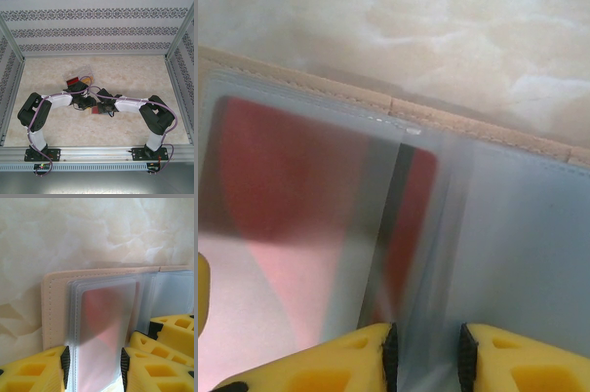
> Which direction along the image's vertical axis must the gripper shift to point at the dark strip at pixel 401,193? Format: JSON
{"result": "up"}
